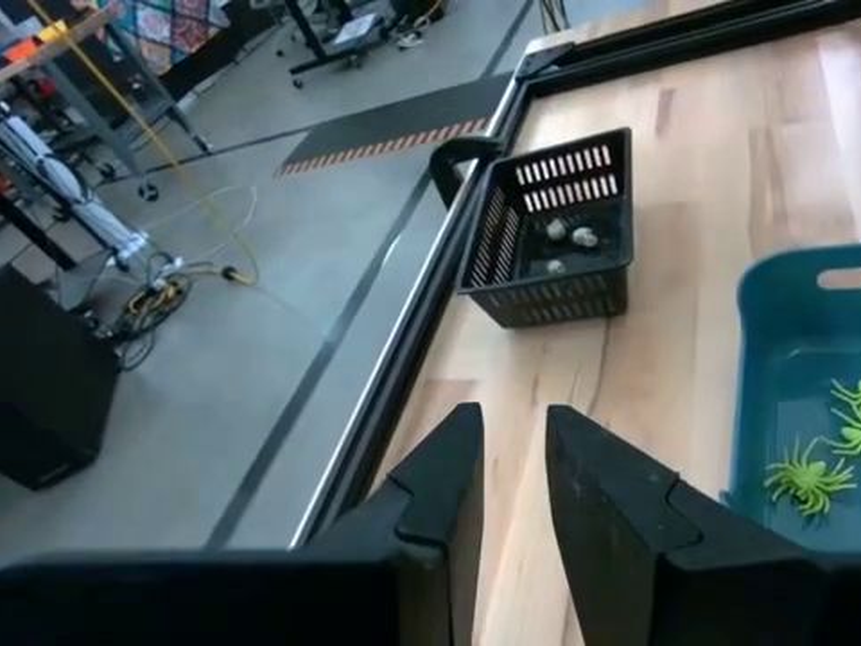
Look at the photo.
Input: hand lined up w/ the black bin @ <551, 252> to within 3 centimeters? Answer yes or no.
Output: No
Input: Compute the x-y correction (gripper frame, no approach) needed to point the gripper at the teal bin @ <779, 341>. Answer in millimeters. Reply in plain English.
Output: The sideways and vertical offset from the gripper's axis to the teal bin @ <779, 341> is 152 millimeters right and 53 millimeters down.
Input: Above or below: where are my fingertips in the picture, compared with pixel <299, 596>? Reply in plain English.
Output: In the picture, the fingertips are above pixel <299, 596>.
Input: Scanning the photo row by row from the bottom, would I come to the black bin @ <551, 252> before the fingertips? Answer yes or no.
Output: No.
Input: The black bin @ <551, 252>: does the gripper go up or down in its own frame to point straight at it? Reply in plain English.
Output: For pointing at the black bin @ <551, 252>, the required vertical shift in the gripper's frame is down.
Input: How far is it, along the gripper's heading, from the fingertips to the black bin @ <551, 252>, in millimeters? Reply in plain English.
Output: Only counting the approach direction, the black bin @ <551, 252> is forward of the fingertip plane by 339 millimeters.
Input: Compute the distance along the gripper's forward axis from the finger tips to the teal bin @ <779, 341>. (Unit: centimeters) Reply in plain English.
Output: Moving straight along its axis, the tool tip reaches the level of the teal bin @ <779, 341> after 18.2 centimeters.
